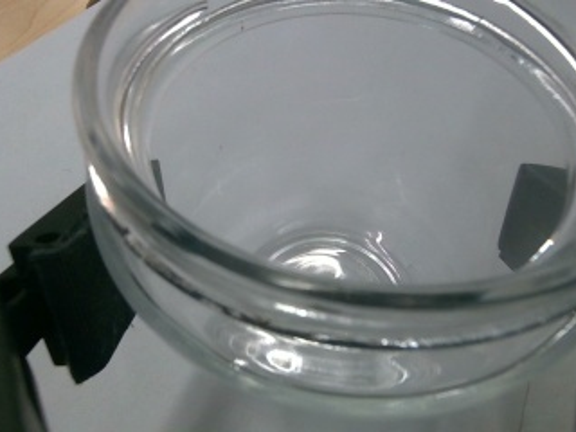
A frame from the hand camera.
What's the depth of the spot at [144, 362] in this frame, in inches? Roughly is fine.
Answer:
5 in
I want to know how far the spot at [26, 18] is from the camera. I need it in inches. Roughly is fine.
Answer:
11 in
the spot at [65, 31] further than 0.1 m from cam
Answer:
Yes
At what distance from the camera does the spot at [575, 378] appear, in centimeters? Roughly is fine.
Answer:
13 cm
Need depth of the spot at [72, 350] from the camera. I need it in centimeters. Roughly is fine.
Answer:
7 cm
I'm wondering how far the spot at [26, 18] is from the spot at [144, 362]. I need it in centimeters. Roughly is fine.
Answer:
27 cm
